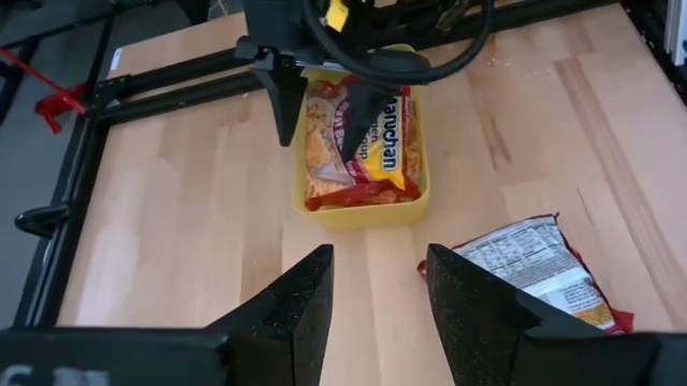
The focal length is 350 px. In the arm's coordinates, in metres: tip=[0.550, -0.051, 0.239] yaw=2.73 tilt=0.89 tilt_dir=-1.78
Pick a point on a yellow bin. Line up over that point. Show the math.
Yellow bin: at (361, 212)
Spot straight below the gripper: (421, 342)
Offset right in the image ≈ -0.039 m
Offset up in the image ≈ 0.103 m
Image right, in the arm's axes = (cos(yaw), sin(yaw)) = (cos(2.73), sin(2.73)) = (-0.916, 0.400)
Image up, in the arm's axes = (-sin(yaw), cos(yaw)) = (-0.400, -0.916)
Move = offset right × image right + offset up × image up = -0.039 × (-0.916, 0.400) + 0.103 × (-0.400, -0.916) = (-0.005, -0.110) m
New position = tip + move = (0.550, -0.051) + (-0.005, -0.110) = (0.545, -0.161) m
Length of the move = √((-0.005)² + (-0.110)²) = 0.110 m
Already lined up (within 0.02 m)? 0.110 ≥ 0.02, so no
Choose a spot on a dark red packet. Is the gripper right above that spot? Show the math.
Dark red packet: at (360, 145)
Spot straight below the gripper: (421, 342)
Offset right in the image ≈ -0.031 m
Offset up in the image ≈ 0.149 m
Image right, in the arm's axes = (cos(yaw), sin(yaw)) = (cos(2.73), sin(2.73)) = (-0.916, 0.400)
Image up, in the arm's axes = (-sin(yaw), cos(yaw)) = (-0.400, -0.916)
Move = offset right × image right + offset up × image up = -0.031 × (-0.916, 0.400) + 0.149 × (-0.400, -0.916) = (-0.031, -0.149) m
New position = tip + move = (0.550, -0.051) + (-0.031, -0.149) = (0.519, -0.200) m
Length of the move = √((-0.031)² + (-0.149)²) = 0.152 m
Lined up (within 0.02 m)? 0.152 ≥ 0.02, so no
